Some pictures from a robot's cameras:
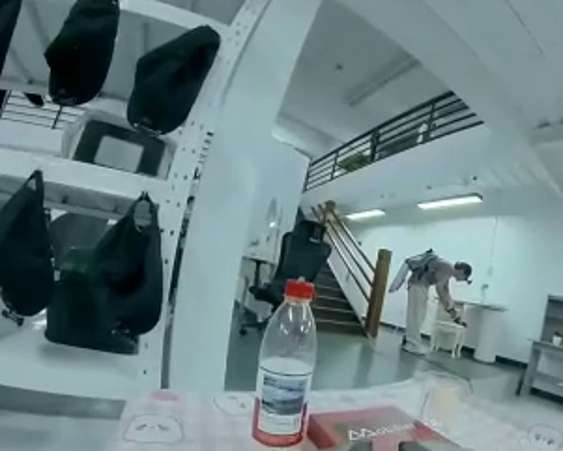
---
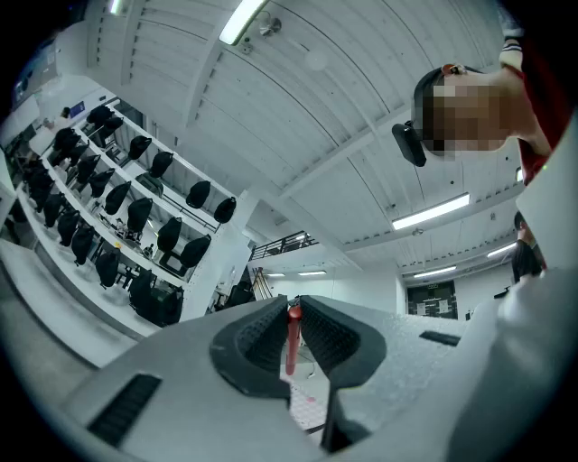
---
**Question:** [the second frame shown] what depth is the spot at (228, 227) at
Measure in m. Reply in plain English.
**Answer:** Approximately 1.54 m.

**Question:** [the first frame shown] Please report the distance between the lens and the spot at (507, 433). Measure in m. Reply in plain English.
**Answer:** 0.32 m or so.

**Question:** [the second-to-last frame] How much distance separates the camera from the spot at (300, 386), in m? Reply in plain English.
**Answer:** It's about 0.28 m away.

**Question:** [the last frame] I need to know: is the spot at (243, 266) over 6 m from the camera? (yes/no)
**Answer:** No.

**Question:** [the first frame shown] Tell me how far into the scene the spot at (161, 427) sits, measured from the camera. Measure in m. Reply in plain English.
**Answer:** Depth: 0.33 m.

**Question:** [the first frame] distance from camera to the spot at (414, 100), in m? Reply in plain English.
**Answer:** 4.75 m.

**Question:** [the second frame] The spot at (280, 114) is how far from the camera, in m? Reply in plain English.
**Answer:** Depth: 1.34 m.

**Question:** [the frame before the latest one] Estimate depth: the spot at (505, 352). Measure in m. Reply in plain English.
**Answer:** 2.56 m, roughly.

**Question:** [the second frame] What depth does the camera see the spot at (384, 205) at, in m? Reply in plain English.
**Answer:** 2.01 m.

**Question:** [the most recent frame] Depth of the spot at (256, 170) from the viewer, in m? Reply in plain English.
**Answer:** The spot at (256, 170) sits about 2.09 m away.

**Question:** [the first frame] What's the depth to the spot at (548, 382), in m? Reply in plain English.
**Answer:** Approximately 1.86 m.

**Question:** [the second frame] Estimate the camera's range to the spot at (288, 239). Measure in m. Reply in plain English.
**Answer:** 5.61 m, roughly.

